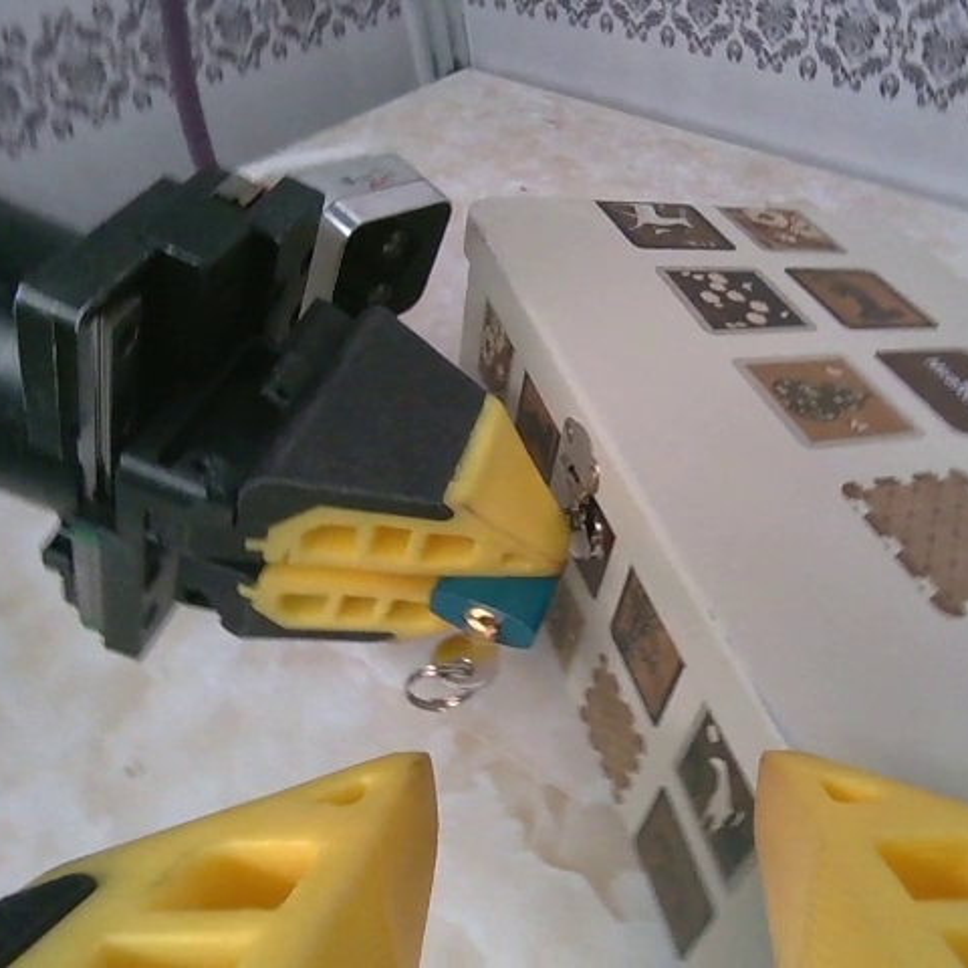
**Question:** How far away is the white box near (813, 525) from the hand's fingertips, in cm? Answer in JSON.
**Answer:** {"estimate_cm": 8.9}

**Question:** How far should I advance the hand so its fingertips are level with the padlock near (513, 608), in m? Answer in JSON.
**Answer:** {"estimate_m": 0.076}

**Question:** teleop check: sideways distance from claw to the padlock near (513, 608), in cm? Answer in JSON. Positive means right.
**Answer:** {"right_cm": -1.7}

